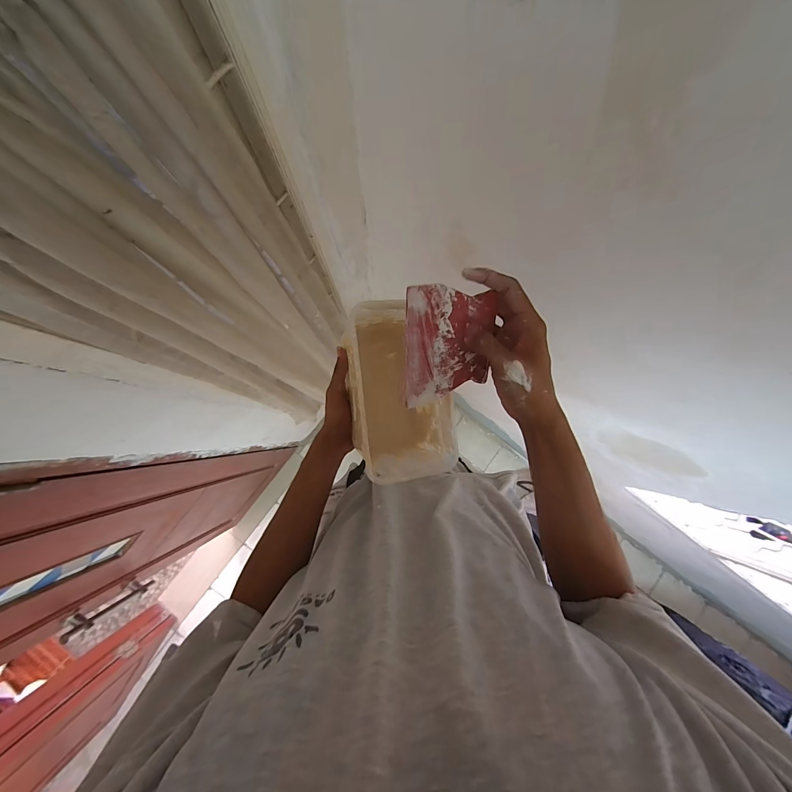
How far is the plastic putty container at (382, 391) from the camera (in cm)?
42.2
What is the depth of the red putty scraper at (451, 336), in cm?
34.5
